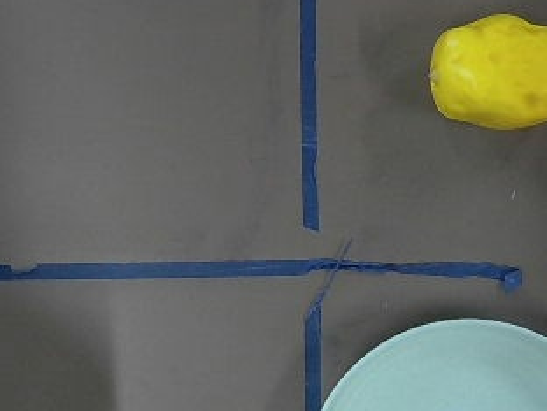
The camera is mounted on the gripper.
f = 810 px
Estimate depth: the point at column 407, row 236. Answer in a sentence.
The range from the camera to the point at column 407, row 236 is 20.4 in.
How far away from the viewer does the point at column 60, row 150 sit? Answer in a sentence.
The picture puts the point at column 60, row 150 at a depth of 20.0 in.
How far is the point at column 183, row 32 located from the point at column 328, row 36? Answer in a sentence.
The segment joining the point at column 183, row 32 and the point at column 328, row 36 has a length of 3.6 in.
